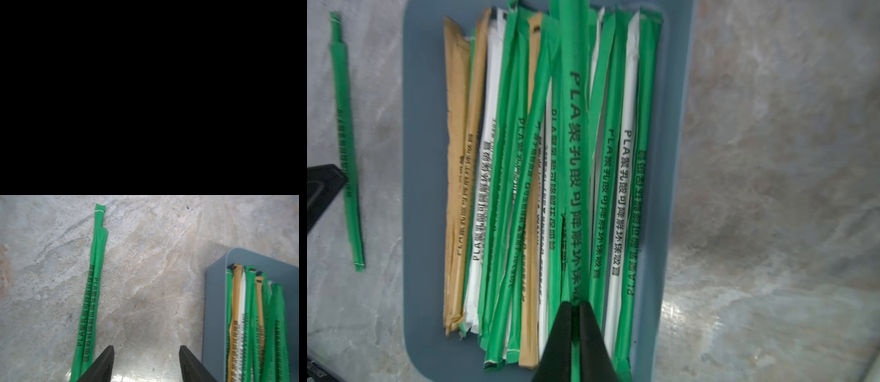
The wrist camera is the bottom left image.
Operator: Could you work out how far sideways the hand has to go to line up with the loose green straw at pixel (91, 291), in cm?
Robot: 6.8 cm to the left, approximately.
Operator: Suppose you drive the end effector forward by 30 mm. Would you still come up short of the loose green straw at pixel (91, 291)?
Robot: Yes
